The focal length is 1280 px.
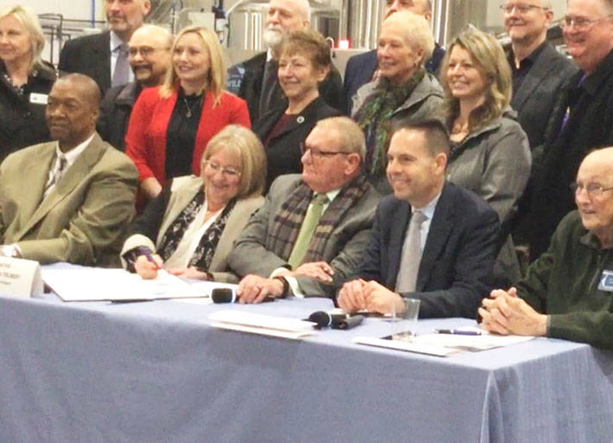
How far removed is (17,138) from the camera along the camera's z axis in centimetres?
452

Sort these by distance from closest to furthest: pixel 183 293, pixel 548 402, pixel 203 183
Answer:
pixel 548 402 < pixel 183 293 < pixel 203 183

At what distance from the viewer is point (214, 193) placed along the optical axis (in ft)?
12.7

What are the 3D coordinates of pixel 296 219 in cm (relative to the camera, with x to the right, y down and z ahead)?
(-3, -1, 368)

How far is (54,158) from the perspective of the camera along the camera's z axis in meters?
4.10

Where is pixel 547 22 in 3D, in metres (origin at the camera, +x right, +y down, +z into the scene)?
(0.78, -0.64, 4.09)

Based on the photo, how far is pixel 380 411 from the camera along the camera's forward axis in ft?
8.95

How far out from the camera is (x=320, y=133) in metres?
3.60

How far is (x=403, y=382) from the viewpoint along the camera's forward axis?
2.68 metres

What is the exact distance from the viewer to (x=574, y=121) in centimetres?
369

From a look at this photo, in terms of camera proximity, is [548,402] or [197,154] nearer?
[548,402]

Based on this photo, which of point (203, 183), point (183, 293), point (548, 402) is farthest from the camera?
point (203, 183)

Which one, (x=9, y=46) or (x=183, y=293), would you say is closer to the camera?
(x=183, y=293)

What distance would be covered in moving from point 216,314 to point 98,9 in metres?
8.44

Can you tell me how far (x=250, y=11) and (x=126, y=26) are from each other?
429cm

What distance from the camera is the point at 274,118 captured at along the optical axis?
166 inches

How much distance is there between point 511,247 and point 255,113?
154cm

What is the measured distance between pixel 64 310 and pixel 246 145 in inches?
34.4

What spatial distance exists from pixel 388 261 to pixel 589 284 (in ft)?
1.78

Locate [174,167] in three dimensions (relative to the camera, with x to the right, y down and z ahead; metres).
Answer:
(-0.44, -0.18, 4.30)

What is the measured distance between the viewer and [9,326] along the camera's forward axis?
333 centimetres

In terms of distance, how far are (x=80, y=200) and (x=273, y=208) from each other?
664 mm

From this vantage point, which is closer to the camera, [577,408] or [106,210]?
[577,408]
